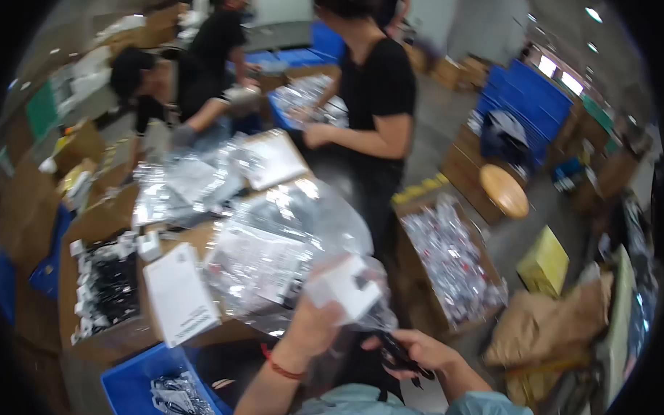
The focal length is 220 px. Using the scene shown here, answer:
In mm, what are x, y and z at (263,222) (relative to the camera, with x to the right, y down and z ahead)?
(-160, 36, 504)

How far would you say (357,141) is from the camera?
0.569 m

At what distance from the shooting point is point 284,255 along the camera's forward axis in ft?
1.452

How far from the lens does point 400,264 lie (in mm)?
776

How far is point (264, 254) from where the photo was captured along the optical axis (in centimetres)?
44.1

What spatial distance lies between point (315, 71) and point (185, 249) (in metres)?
1.394

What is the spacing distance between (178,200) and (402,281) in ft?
2.587

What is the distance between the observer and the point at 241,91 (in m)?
1.104

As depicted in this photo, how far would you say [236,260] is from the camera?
43.5cm

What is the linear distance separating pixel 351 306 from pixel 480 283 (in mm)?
757

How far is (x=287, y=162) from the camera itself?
624mm

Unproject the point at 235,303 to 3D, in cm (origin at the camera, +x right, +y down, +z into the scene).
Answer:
(-18.9, 19.0, 38.0)

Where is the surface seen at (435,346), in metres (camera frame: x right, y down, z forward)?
(0.139, 0.185, 0.232)

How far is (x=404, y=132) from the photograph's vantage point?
542 millimetres

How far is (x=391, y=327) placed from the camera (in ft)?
0.758
